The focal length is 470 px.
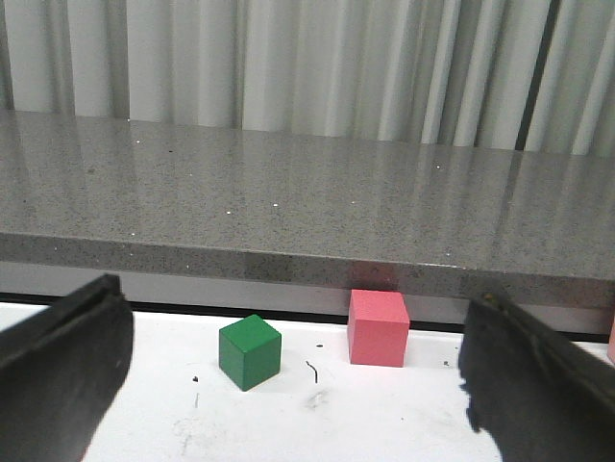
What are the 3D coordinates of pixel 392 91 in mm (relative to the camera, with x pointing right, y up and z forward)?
(197, 275, 1105)

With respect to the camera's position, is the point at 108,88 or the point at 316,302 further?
the point at 108,88

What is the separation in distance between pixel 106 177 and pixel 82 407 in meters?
0.739

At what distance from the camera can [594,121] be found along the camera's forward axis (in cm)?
112.7

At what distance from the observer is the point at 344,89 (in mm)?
1114

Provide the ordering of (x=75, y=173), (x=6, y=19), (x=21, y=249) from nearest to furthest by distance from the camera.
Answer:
(x=21, y=249), (x=75, y=173), (x=6, y=19)

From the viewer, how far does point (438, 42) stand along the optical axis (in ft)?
3.524

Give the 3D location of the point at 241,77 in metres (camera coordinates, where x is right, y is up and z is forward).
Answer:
(-0.161, 0.318, 1.141)

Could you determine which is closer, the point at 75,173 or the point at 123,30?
the point at 75,173

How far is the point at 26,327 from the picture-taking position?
72 mm

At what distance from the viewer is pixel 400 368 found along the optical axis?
52.9 centimetres

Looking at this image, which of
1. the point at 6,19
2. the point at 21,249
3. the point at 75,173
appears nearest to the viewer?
the point at 21,249

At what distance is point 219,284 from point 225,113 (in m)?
0.666

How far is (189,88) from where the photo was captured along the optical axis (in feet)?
3.702

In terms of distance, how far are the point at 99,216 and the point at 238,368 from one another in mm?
293

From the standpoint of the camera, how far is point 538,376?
0.077 metres

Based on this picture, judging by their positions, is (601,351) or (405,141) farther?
(405,141)

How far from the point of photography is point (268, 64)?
1.081m

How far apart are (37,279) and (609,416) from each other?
64.5cm

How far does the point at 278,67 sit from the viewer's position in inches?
43.38

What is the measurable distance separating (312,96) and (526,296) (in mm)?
726

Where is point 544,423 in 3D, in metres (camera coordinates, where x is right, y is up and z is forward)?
(0.038, -0.035, 0.077)

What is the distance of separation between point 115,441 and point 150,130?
775 millimetres
